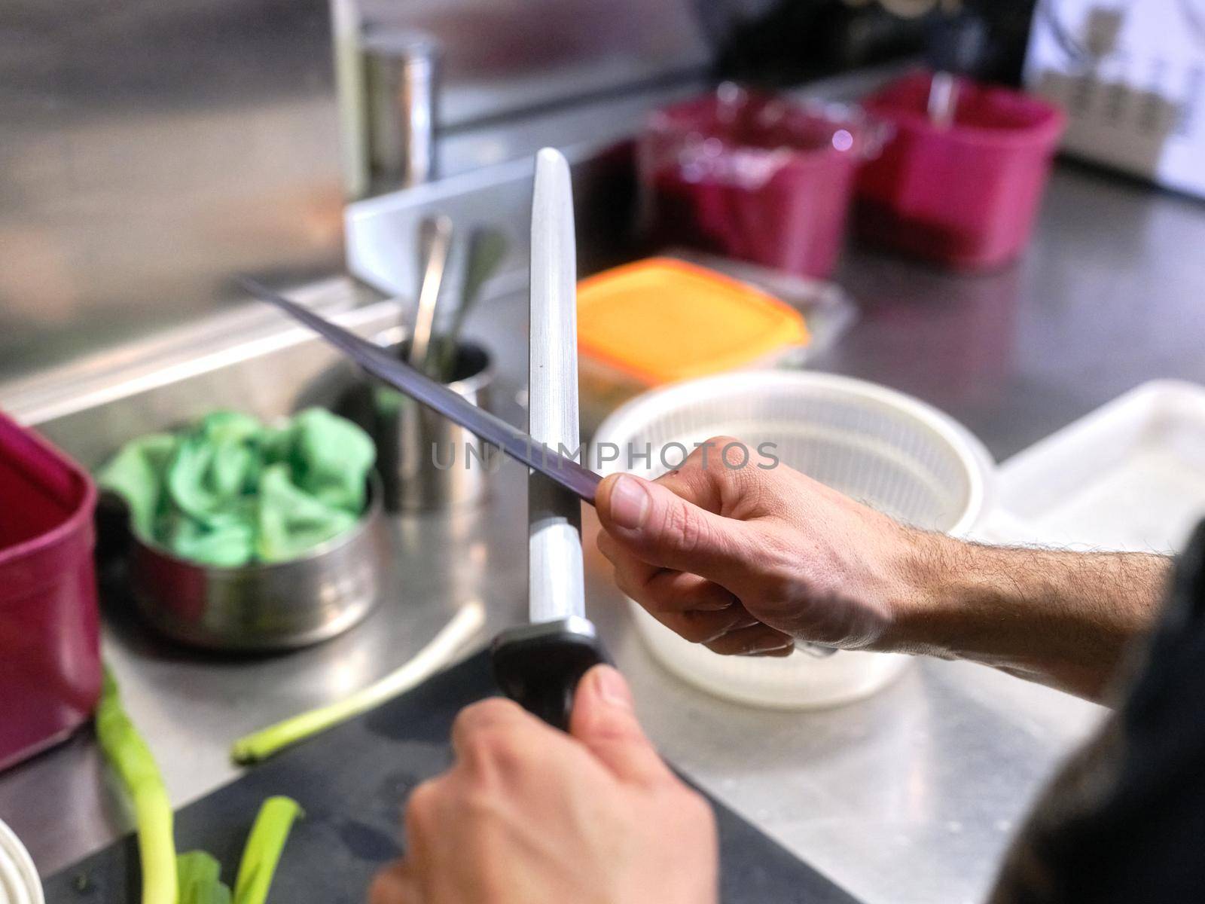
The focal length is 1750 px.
[request] Which would the camera see as farther away: the kitchen knife near (551,510) or the metal mixing bowl near (266,590)? Format: JSON
[reply] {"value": "metal mixing bowl"}
[request] How long is the metal mixing bowl near (266,590) at its longest point, in millimetres? Format: JSON
[reply] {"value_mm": 129}
[request] Measure the width of the white plastic bowl near (833,455) from the image. Use millimetres. Format: JSON
[reply] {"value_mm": 213}
[request] Would you mind estimating how wide the magenta plastic container near (752,178) is, in millimetres? Format: JSON
[reply] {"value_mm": 154}
[request] If you measured straight from the orange plastic lid near (678,321) to the green crumpled cloth near (244,486) with a ruler, what would you get, in millimetres? Format: JSON
[reply] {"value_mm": 318}
